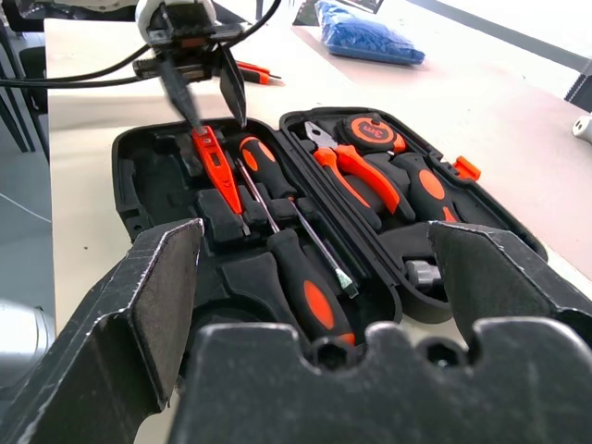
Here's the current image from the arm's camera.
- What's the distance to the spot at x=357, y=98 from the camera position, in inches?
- 20.8 inches or so.
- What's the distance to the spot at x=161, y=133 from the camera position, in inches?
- 12.5 inches or so.
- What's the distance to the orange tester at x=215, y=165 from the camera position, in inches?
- 11.6 inches or so.
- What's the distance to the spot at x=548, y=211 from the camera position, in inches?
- 15.3 inches or so.
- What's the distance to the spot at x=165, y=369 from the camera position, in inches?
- 2.7 inches or so.
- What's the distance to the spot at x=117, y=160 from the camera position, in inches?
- 11.0 inches or so.
